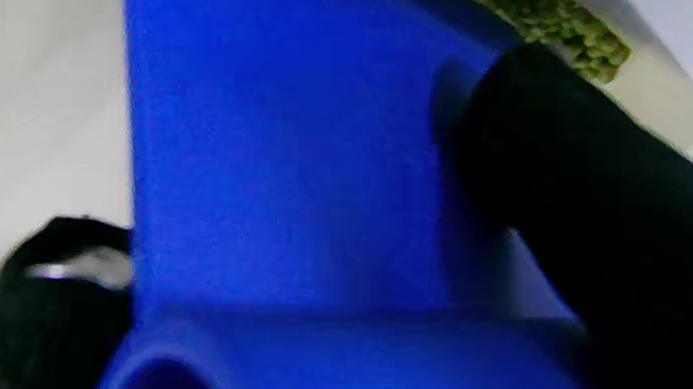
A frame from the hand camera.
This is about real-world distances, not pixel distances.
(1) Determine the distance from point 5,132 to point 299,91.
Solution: 115 mm
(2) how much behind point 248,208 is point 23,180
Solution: 111 mm
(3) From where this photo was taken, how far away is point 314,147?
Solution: 70 mm
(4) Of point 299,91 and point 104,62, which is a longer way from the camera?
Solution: Point 104,62
